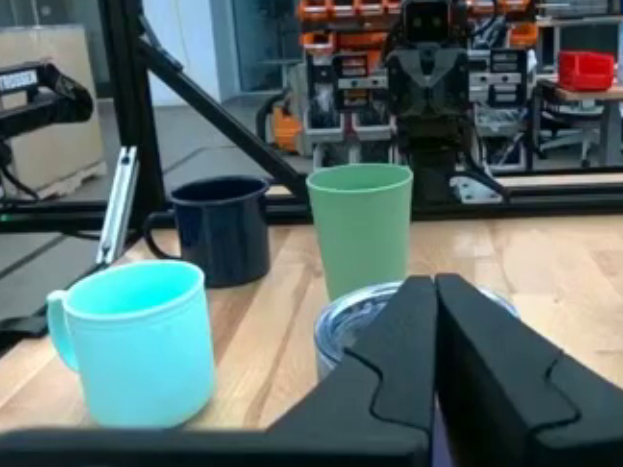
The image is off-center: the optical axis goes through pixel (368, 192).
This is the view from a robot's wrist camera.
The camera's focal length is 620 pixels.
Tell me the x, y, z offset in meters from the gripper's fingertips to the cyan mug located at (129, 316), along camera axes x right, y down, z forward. (-0.148, 0.053, 0.246)
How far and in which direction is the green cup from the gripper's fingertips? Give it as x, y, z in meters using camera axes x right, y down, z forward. (-0.026, -0.008, 0.357)
